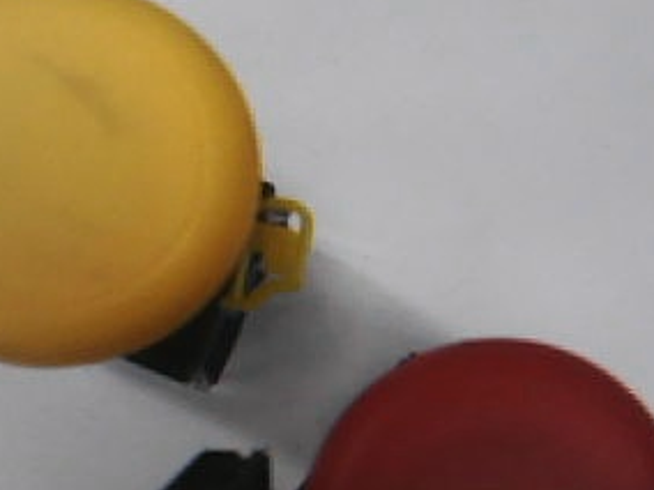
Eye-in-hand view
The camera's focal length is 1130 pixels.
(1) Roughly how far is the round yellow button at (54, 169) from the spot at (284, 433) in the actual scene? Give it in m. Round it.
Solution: Approx. 0.08 m.
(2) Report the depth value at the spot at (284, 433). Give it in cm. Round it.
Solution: Approx. 18 cm.
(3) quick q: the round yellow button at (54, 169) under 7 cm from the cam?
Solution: No.
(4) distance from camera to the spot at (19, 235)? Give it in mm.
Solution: Approx. 109 mm.
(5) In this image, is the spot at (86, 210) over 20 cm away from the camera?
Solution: No.
